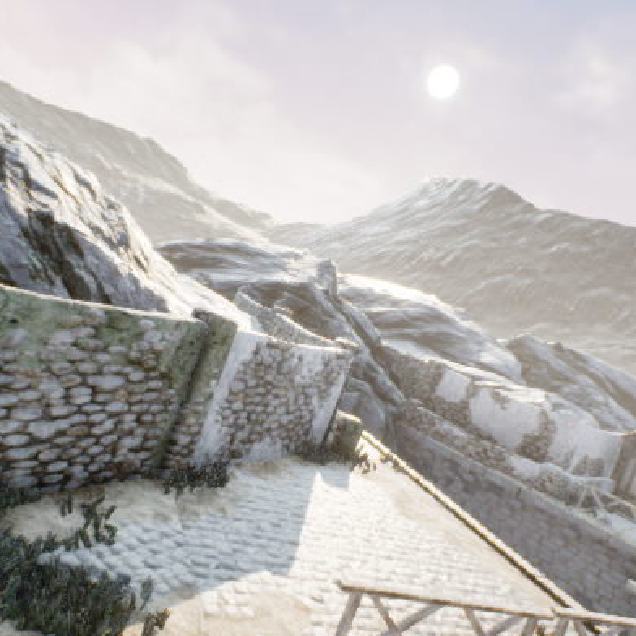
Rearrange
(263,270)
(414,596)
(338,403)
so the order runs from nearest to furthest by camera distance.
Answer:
(414,596) < (338,403) < (263,270)

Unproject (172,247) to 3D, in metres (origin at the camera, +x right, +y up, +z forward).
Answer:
(-9.41, 4.48, 32.84)

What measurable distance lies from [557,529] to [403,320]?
17451mm

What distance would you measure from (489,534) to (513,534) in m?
8.39

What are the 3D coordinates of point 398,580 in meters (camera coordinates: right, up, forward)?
(1.38, -4.60, 9.15)

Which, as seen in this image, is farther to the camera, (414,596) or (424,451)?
(424,451)

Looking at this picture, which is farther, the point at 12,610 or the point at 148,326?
the point at 148,326

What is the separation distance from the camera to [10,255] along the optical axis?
29.2 ft

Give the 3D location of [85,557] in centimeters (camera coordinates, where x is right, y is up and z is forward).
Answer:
(-302, -310, 650)

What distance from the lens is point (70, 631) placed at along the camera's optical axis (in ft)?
17.1

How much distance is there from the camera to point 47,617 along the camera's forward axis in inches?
206

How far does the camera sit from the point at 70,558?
6361 mm

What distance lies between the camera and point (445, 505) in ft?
46.7

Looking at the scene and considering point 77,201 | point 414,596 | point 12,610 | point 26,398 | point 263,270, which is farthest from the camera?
point 263,270

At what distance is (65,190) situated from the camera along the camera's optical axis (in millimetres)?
15845

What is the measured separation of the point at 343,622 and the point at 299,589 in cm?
188

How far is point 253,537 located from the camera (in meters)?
8.64

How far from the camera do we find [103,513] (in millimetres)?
7092

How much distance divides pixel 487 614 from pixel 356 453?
7.05 metres

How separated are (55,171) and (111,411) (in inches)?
448

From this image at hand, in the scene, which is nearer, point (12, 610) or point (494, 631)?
point (12, 610)

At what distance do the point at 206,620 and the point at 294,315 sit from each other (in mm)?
18983

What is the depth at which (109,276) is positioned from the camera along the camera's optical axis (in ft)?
33.5
